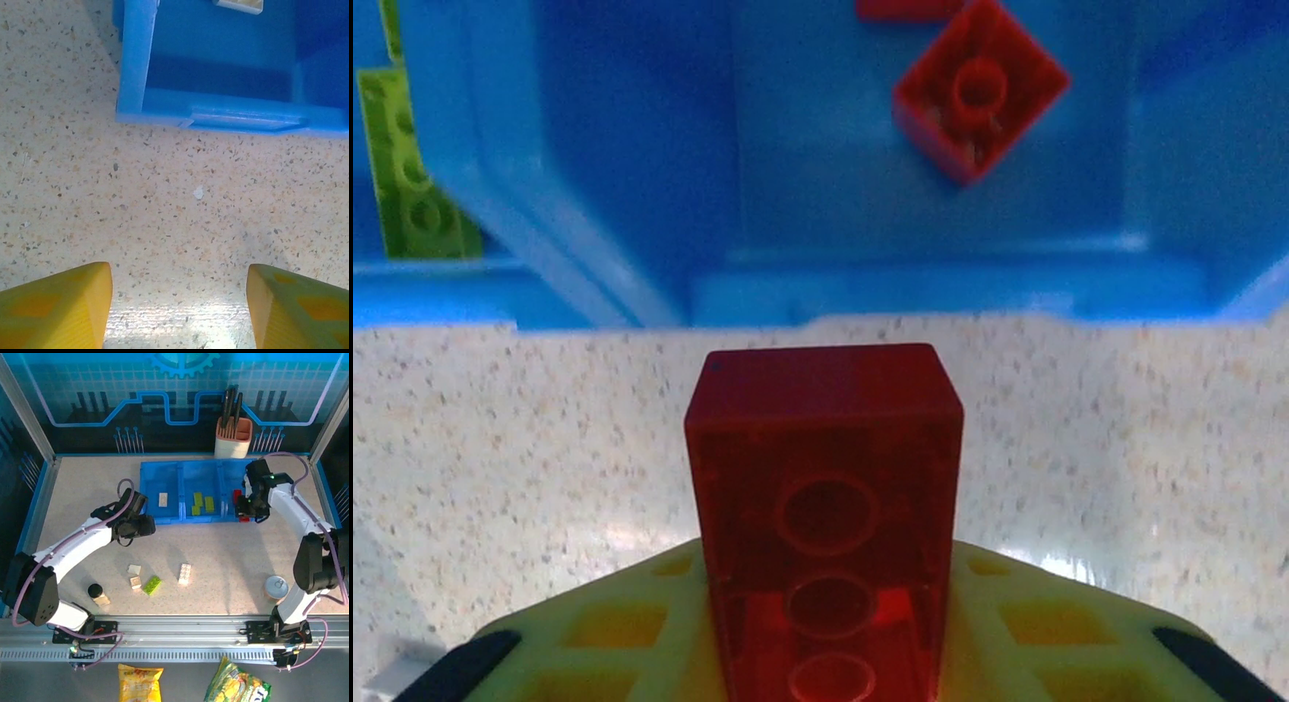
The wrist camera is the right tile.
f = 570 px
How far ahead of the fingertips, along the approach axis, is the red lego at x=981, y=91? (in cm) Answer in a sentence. The fingertips would draw even with the red lego at x=981, y=91 after a forward move of 9.2 centimetres.
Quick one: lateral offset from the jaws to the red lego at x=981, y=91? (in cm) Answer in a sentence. With respect to the gripper tips, the lateral displacement of the red lego at x=981, y=91 is 3.8 centimetres to the right.
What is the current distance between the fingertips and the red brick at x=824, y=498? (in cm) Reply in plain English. Straight-line range from the fingertips to the red brick at x=824, y=498: 3.0 centimetres.
